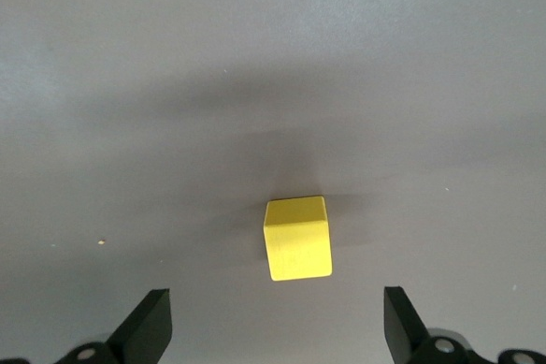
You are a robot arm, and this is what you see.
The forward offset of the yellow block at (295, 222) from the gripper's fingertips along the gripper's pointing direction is 11.6 centimeters.
